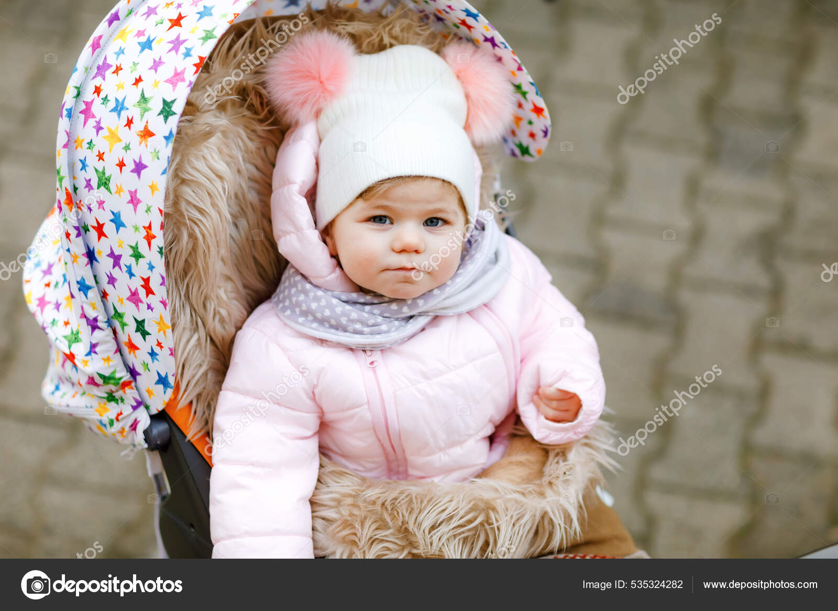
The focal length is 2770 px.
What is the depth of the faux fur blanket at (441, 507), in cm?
229.2
